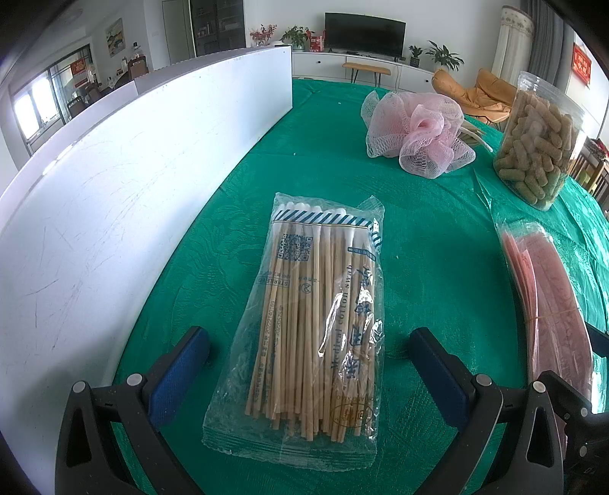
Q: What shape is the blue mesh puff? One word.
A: Pink
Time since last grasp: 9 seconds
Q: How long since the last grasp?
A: It has been 9 seconds since the last grasp.
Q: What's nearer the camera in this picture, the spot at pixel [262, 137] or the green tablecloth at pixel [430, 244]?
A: the green tablecloth at pixel [430, 244]
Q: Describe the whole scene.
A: A robot gripper's two jaws are over a table with a green covering, with a clear packet of thin wooden sticks between them. A mesh puff, a clear jar of tan pieces and a pinkish plastic package are also on the table, beside a curved white panel. Behind it is a living room with a TV, plants and a tan leather-look chair.
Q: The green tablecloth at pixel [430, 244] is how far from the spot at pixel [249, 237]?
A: around 11.4 centimeters
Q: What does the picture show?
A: A gripper's view of a home interior, with several household items laid out on a covered table.
